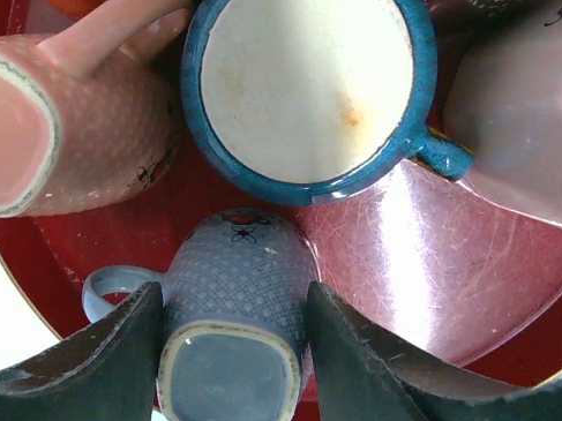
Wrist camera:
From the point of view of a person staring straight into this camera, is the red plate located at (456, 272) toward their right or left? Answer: left
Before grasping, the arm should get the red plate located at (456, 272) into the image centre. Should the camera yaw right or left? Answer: right
